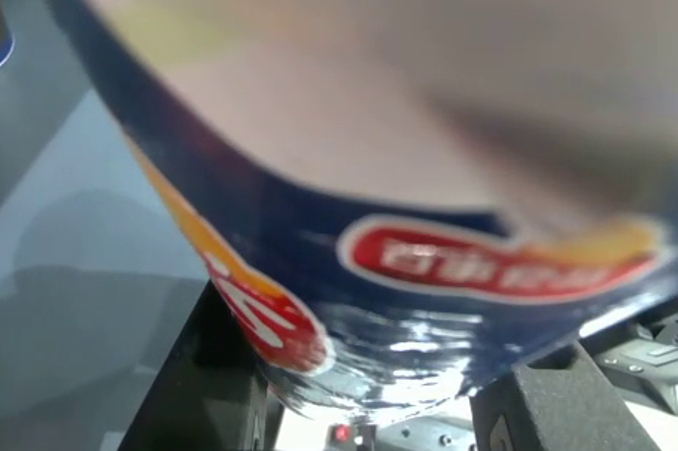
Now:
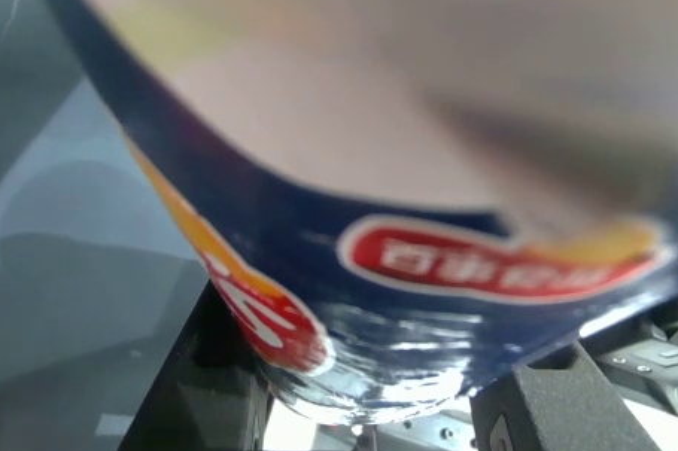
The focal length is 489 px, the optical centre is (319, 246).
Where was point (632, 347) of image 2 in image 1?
[621, 347]
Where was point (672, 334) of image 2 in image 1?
[658, 332]
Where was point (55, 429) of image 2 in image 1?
[63, 447]
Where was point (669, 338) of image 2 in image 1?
[655, 337]
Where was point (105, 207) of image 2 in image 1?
[104, 234]
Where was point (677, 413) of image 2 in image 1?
[673, 411]
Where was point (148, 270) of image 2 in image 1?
[147, 292]
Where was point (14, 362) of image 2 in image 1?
[22, 385]
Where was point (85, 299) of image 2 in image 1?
[88, 323]
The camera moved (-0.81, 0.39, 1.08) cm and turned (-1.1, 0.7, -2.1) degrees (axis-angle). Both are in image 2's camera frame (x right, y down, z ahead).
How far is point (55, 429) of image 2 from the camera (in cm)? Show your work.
In image 1: (63, 447)
Lens distortion: small
Corrected for the turn = (63, 447) rotated by (1.1, -0.7, 2.1) degrees = (50, 428)
Disparity in x = 50 − 55 = -5 px, too small to triangulate
Depth ≈ 18.6 cm
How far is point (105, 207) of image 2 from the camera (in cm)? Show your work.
In image 1: (104, 234)
Lens distortion: small
Corrected for the turn = (104, 234) rotated by (1.1, -0.7, 2.1) degrees = (97, 216)
Disparity in y = 216 − 207 = 9 px, too small to triangulate
Depth ≈ 23.4 cm
